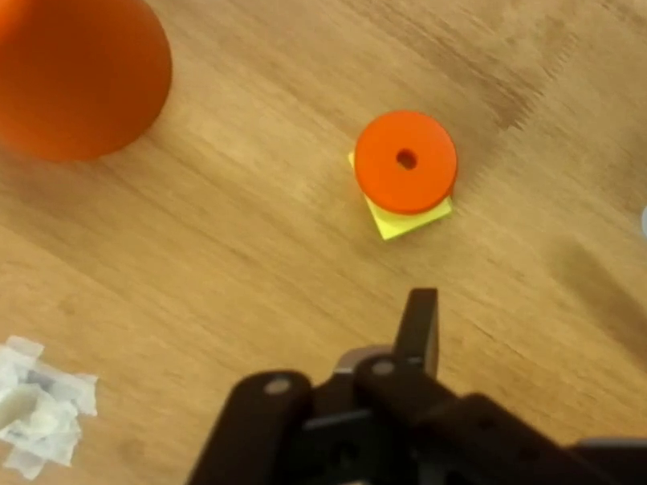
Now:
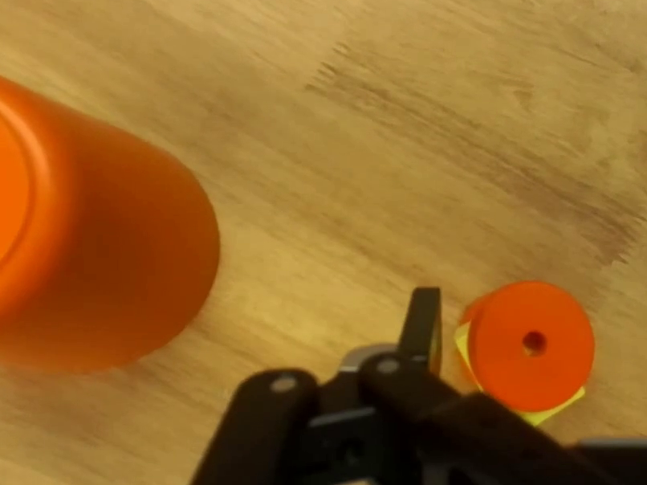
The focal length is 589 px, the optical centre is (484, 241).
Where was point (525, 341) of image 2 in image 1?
[398, 157]
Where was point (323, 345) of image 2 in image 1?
[251, 164]
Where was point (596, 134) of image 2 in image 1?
[507, 15]
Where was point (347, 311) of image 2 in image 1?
[274, 140]
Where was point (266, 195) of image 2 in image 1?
[213, 35]
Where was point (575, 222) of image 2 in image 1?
[479, 89]
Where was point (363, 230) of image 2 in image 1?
[293, 74]
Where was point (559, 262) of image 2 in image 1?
[461, 121]
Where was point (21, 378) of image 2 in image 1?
[5, 159]
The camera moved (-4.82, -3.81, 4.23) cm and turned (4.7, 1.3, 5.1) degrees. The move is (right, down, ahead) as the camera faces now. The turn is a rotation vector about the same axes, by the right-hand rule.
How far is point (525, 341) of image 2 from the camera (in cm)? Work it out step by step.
Match in image 1: (398, 157)
Lens distortion: small
With the camera's turn undone = (398, 157) rotated by (-4.7, -1.3, -5.1) degrees = (380, 214)
Shift in x = 380 - 525 = -145 px
Pixels from centre = 380 - 484 = -104 px
Depth = (focal length * move right - pixels from centre * move ahead) / shift = (589 * (-4.82) - (-104) * 4.23) / (-145) = (-2838.98 - (-439.92)) / (-145) = -2399.06 / (-145) = 16.5 cm
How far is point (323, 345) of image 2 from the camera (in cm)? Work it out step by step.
Match in image 1: (251, 164)
Lens distortion: small
With the camera's turn undone = (251, 164) rotated by (-4.7, -1.3, -5.1) degrees = (233, 234)
Shift in y = 234 - 345 = -111 px
Pixels from centre = 234 - 241 = -7 px
Depth = (focal length * move down - pixels from centre * move ahead) / shift = (589 * (-3.81) - (-7) * 4.23) / (-111) = (-2244.09 - (-29.61)) / (-111) = -2214.48 / (-111) = 20.0 cm
